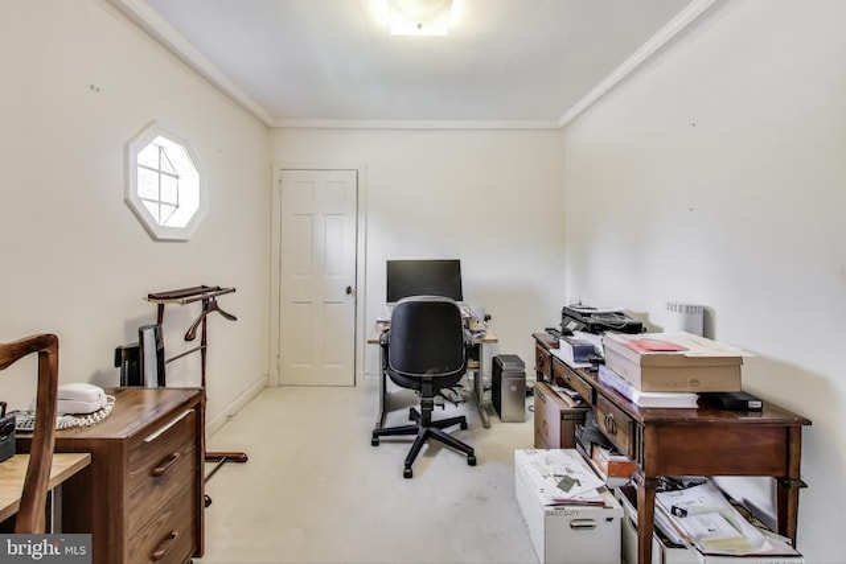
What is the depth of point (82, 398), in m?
1.241
